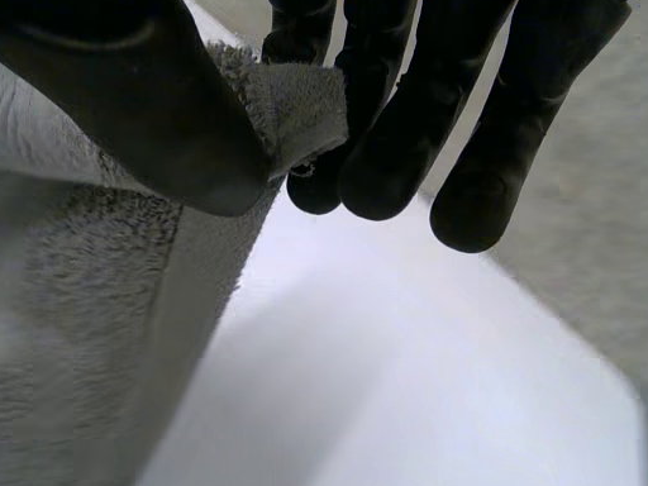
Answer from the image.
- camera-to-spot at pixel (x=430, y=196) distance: 25in
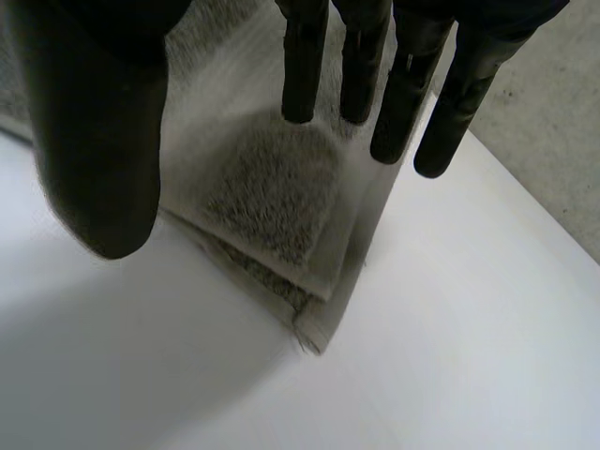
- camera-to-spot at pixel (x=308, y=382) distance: 7in
